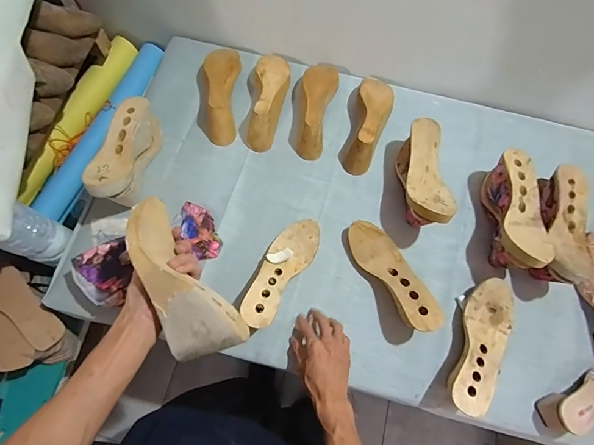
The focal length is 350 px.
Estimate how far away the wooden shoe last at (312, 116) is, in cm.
78.9
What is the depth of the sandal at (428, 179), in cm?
71.0
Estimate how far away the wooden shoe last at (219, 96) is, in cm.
79.1
